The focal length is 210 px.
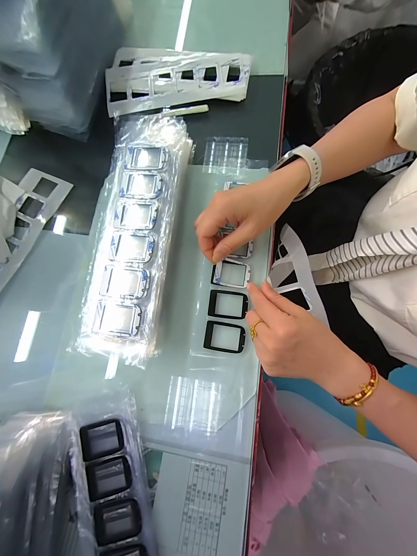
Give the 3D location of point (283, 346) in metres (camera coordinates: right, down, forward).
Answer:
(0.074, 0.068, 0.205)

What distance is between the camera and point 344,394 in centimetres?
21.7

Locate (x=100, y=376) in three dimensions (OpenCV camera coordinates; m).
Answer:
(-0.141, 0.128, 0.270)

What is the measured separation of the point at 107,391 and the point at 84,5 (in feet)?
1.843

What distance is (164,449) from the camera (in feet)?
0.824

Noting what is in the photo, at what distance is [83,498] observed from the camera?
0.240 metres

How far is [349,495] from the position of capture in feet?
2.138

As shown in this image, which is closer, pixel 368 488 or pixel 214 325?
pixel 214 325

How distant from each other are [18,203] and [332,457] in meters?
0.713

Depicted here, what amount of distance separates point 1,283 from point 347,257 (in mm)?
492

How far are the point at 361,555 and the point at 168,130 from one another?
47.00 inches

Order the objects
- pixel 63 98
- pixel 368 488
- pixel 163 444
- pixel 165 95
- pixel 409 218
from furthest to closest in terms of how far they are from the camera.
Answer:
pixel 368 488 → pixel 165 95 → pixel 63 98 → pixel 163 444 → pixel 409 218

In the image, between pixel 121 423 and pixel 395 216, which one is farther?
pixel 121 423

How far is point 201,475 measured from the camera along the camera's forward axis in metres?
0.242

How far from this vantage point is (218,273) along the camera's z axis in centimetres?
26.8

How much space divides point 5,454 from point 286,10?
91.9cm

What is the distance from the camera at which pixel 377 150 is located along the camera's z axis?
0.921 feet

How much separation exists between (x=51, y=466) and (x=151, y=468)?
11.1 cm

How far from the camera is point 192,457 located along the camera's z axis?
0.247 meters

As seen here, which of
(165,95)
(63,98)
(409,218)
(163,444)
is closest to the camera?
(409,218)

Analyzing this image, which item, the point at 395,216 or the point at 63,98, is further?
the point at 63,98

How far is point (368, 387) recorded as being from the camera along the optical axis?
0.205 metres

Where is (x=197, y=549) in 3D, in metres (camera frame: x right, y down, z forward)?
(-0.012, 0.299, 0.228)
